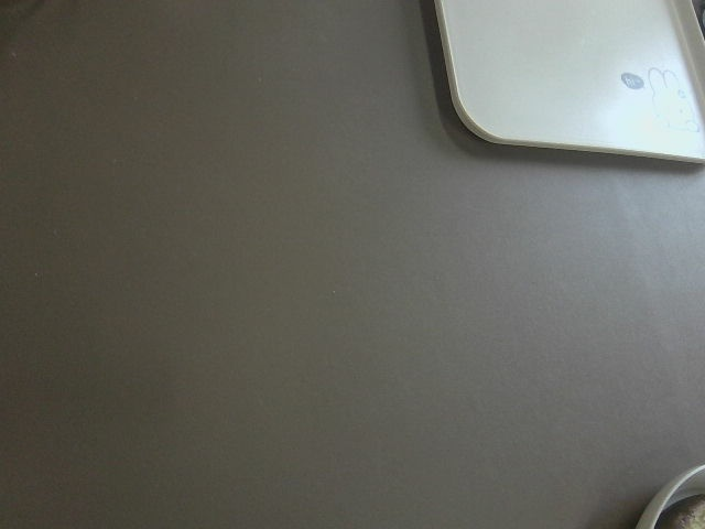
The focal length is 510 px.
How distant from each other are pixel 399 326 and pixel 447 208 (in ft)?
0.300

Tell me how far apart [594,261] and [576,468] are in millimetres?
149

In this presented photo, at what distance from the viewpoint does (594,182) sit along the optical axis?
0.407m

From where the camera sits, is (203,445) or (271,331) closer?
(203,445)

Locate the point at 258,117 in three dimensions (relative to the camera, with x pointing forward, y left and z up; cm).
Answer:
(31.2, 5.8, 9.1)

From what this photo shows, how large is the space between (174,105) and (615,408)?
0.347 m

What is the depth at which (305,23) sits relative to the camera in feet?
1.129

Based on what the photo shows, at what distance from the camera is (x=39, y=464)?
22.6cm

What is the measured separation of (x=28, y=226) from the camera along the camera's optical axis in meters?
0.250

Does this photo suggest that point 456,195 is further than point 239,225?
Yes

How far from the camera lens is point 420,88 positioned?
366 mm

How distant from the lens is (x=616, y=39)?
468 millimetres

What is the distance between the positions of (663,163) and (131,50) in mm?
428

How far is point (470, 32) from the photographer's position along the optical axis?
39.8 cm

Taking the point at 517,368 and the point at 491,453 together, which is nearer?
the point at 491,453

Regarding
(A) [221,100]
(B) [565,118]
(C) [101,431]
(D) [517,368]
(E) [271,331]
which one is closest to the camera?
(C) [101,431]

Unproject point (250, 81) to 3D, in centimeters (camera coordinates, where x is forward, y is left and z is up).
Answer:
(31.7, 6.3, 11.5)

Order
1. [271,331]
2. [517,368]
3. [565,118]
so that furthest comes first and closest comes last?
[565,118] → [517,368] → [271,331]

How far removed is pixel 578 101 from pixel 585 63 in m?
0.045

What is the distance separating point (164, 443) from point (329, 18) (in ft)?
0.944

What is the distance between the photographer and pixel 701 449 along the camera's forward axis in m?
0.373

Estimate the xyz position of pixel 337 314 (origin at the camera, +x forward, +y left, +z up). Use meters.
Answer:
(0.297, 0.009, -0.027)

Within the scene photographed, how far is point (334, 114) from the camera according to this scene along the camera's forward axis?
333 millimetres
